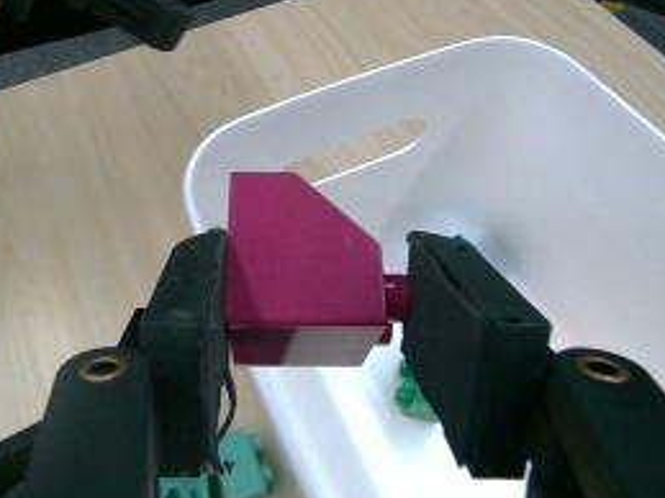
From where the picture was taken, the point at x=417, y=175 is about 324 mm away.
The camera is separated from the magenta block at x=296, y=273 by 99 mm.
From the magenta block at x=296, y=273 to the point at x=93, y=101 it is 391 mm.
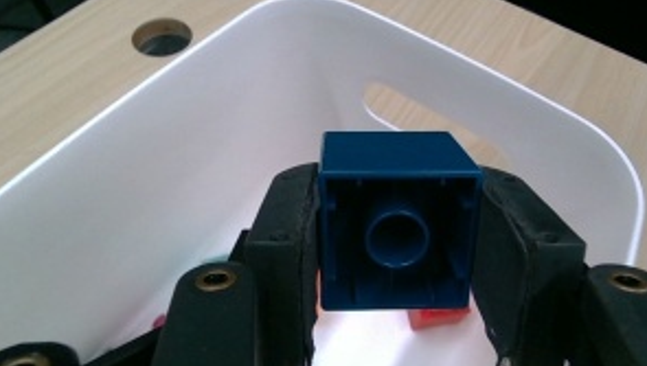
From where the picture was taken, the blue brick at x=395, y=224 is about 97 mm away.
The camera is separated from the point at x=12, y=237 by 169 mm.
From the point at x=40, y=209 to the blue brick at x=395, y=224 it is 138 mm.
